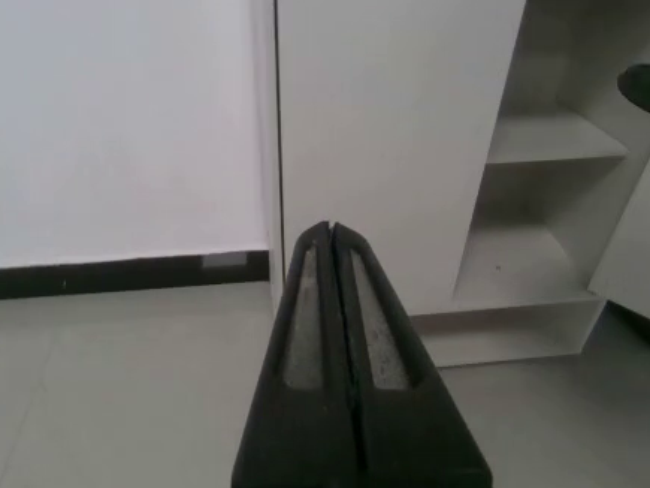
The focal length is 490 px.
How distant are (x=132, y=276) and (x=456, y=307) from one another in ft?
1.743

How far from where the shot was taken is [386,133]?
1.642ft

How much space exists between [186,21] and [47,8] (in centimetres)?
17.3

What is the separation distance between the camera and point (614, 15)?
636 millimetres

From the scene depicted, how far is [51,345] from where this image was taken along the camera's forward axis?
2.395 ft

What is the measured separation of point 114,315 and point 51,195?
0.708 feet

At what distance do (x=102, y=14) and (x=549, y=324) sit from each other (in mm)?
815

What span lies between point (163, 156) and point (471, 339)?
1.845ft

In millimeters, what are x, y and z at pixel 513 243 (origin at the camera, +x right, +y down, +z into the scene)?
(295, 0, 786)

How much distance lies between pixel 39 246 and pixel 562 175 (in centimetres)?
83.5

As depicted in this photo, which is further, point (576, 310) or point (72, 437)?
point (576, 310)

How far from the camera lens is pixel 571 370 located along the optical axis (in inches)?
30.80

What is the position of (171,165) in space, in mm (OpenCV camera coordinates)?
(-238, -120, 729)

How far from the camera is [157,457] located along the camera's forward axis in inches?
24.12

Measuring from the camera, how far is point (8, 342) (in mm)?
726

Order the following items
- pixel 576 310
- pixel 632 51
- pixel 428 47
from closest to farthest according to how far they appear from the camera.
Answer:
pixel 428 47
pixel 632 51
pixel 576 310

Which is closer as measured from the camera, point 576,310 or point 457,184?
point 457,184

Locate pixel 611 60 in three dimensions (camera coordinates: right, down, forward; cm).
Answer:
(36.4, -23.3, 64.7)

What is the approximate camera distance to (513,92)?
2.469 ft

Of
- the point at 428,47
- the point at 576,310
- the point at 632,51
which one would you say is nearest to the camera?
the point at 428,47

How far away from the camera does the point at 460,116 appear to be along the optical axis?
0.506 m

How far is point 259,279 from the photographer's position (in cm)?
86.2

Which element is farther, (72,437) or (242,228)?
(242,228)
